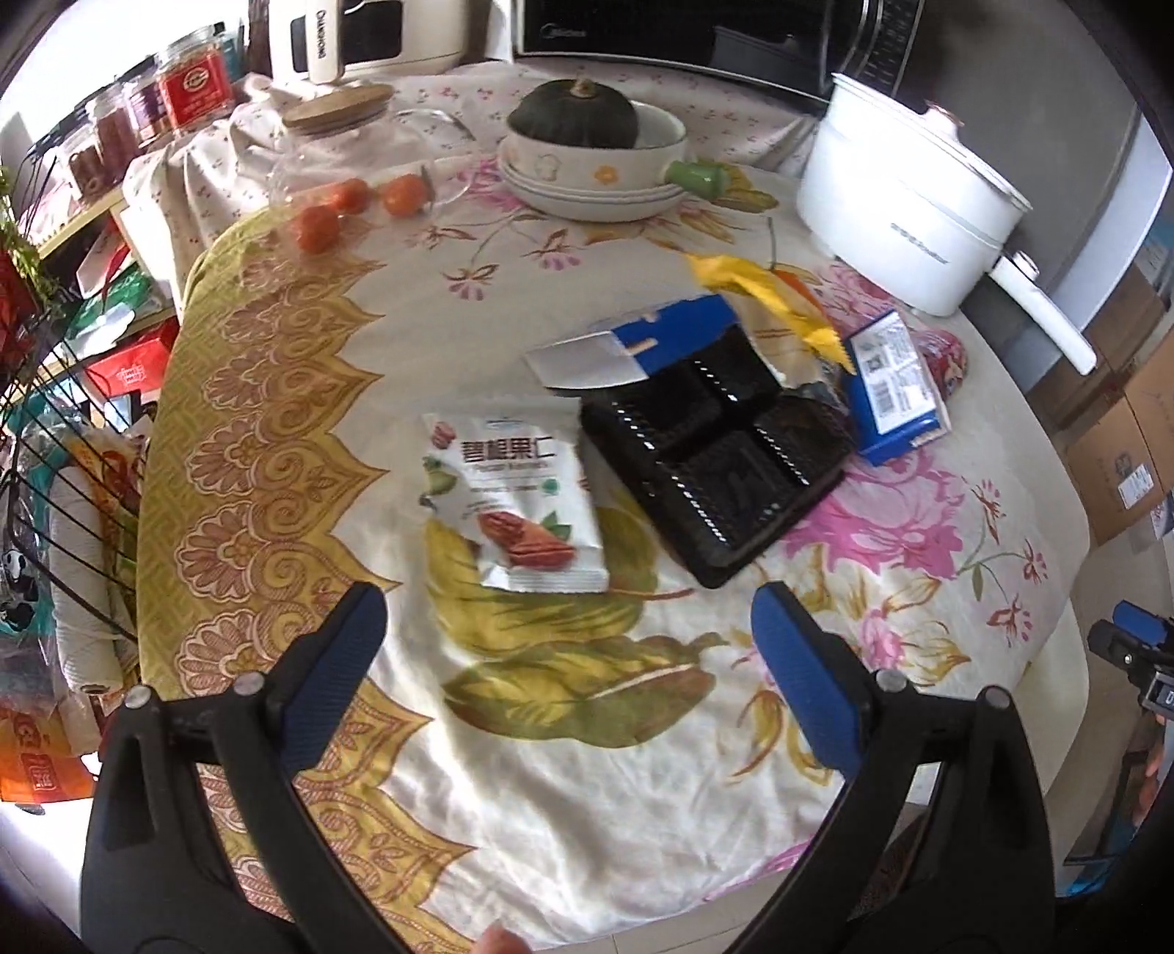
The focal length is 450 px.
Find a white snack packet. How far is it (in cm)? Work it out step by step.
Position in the image: (518, 503)
Edges: (433, 518), (586, 488)
Size in the image = √((586 - 433)² + (518 - 488)²) = 156 px
True size ≈ 6.7 cm
Distance = focal length × true size / size in the image = 450 × 6.7 / 156 = 19.3 cm
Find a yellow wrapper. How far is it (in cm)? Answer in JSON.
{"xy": [764, 293], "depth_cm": 18.7}
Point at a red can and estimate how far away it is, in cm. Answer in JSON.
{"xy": [947, 356], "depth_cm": 22.6}
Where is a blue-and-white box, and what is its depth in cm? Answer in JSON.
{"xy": [892, 385], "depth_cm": 21.1}
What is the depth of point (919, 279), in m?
0.288
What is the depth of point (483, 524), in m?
0.190
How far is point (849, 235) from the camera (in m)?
0.309
